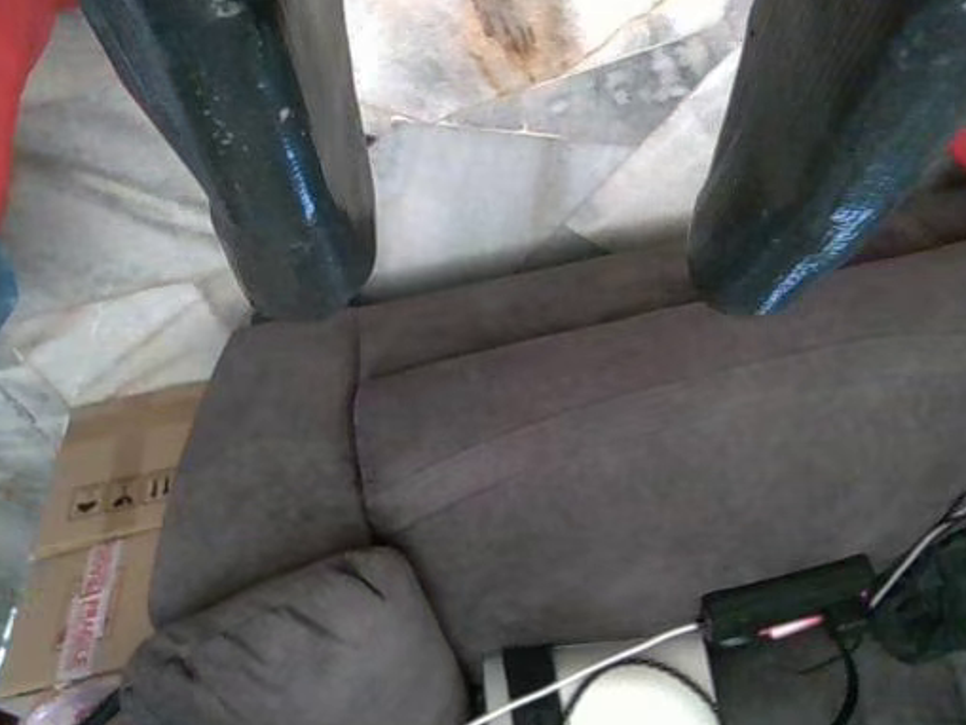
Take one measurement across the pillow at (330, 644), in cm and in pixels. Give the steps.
True span ≈ 31.5 cm
Endpoints: (145, 644), (446, 644)
Apparent span = 446 − 145 = 301 px
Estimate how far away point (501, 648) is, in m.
0.935
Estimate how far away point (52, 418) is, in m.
1.189
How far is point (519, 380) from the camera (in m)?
0.819
